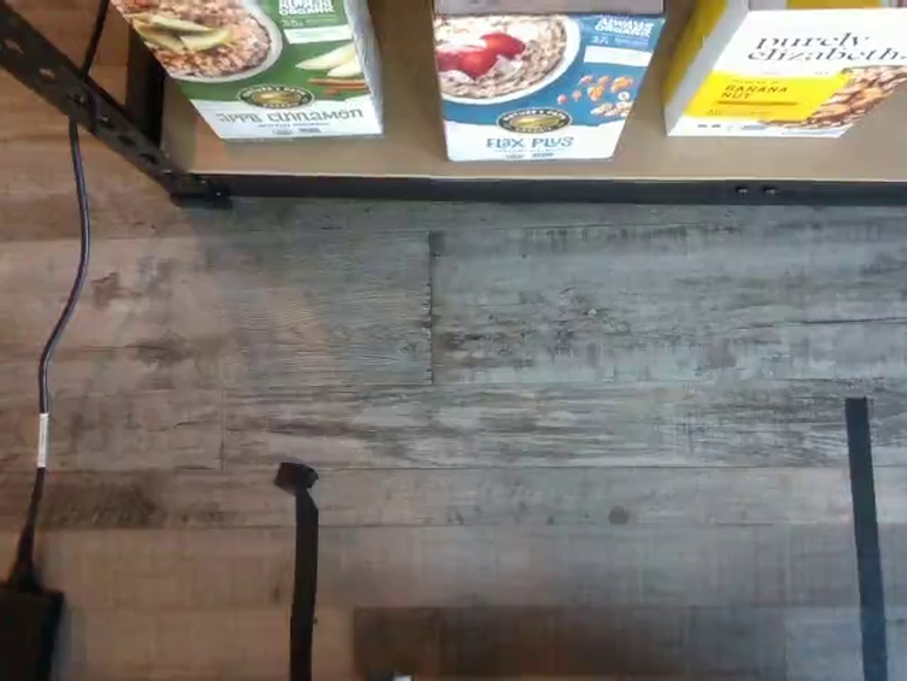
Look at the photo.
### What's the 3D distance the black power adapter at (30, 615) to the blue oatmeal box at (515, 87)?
about 56.5 centimetres

